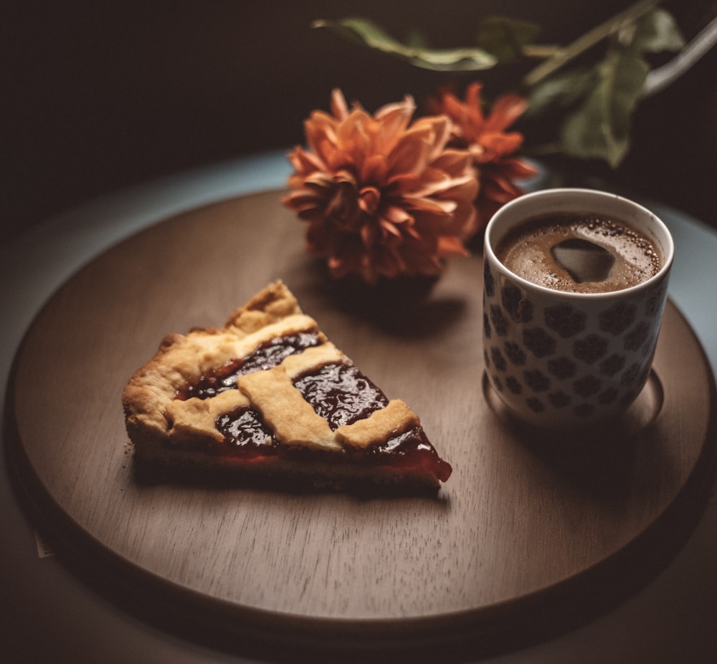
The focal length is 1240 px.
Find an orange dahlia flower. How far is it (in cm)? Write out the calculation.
Position in the image: (381, 191)
Opposite edges: (305, 135), (466, 251)
Size in the image = √((466 − 305)² + (251 − 135)²) = 198 px
True size ≈ 8.2 cm
Distance from the camera = focal length × true size / size in the image = 1240 × 8.2 / 198 = 51.4 cm
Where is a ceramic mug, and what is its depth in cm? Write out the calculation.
Position in the image: (569, 328)
Opposite edges: (556, 429), (586, 190)
Size in the image = √((586 − 556)² + (429 − 190)²) = 241 px
True size ≈ 8.4 cm
Distance from the camera = focal length × true size / size in the image = 1240 × 8.4 / 241 = 43.2 cm
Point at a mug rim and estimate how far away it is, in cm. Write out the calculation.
Position in the image: (573, 194)
Opposite edges: (486, 225), (674, 254)
Size in the image = √((674 − 486)² + (254 − 225)²) = 190 px
True size ≈ 6.8 cm
Distance from the camera = focal length × true size / size in the image = 1240 × 6.8 / 190 = 44.4 cm
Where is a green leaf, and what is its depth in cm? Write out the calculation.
Position in the image: (409, 52)
Opposite edges: (313, 22), (490, 68)
Size in the image = √((490 − 313)² + (68 − 22)²) = 183 px
True size ≈ 8.3 cm
Distance from the camera = focal length × true size / size in the image = 1240 × 8.3 / 183 = 56.2 cm
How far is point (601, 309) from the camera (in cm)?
41.3
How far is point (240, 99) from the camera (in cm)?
69.3
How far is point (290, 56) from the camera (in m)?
0.683
